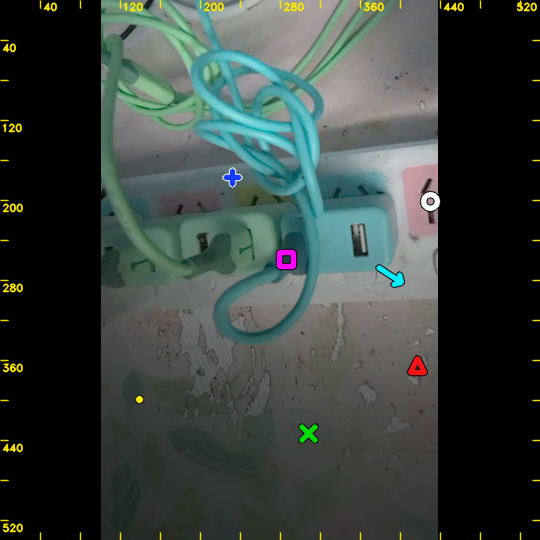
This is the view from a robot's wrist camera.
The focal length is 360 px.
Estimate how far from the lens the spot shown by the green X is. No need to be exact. 261 millimetres.
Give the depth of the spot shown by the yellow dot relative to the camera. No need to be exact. 297 millimetres.
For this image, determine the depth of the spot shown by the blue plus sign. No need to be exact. 193 millimetres.
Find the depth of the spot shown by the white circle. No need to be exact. 165 millimetres.
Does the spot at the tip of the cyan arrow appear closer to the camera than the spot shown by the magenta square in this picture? No.
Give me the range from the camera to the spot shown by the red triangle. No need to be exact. 225 millimetres.
